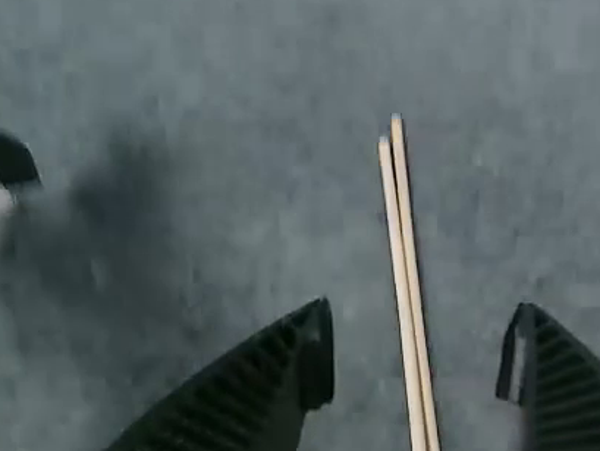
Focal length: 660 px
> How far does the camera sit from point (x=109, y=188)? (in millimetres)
347 millimetres
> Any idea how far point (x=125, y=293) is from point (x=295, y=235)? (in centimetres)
8 centimetres
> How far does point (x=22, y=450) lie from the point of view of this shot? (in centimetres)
30 centimetres
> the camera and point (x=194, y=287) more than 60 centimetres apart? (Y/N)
N
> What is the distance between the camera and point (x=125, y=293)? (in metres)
0.32 metres
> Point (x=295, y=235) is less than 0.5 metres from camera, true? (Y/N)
Y
